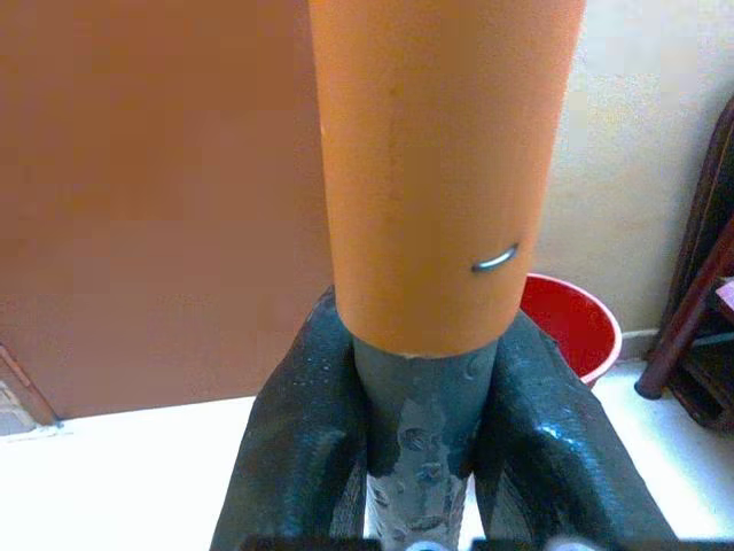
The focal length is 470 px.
Which has more distance from the camera: the surface at [600, 126] or the surface at [608, 215]?
Answer:
The more distant is the surface at [608, 215].
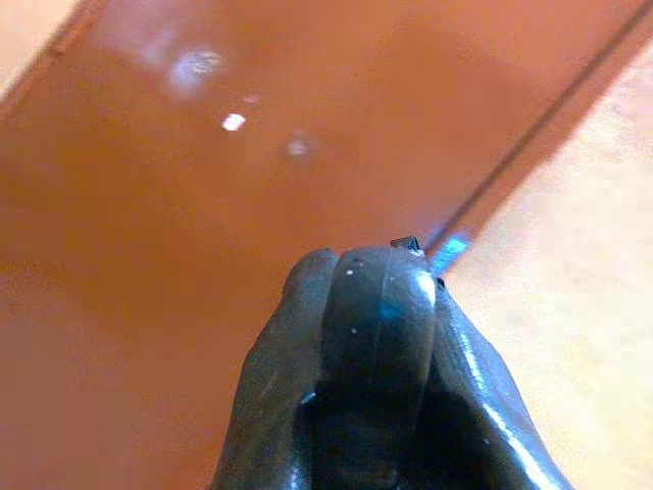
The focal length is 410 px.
Which has more distance from the camera: the surface at [130, 29] or the surface at [496, 282]?
Answer:
The more distant is the surface at [130, 29].
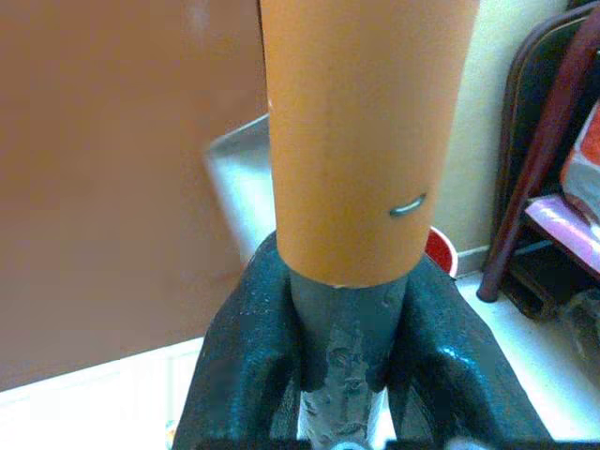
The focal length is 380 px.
Which has more distance from the camera: the surface at [41, 392] or the surface at [279, 350]?
Answer:
The more distant is the surface at [41, 392].
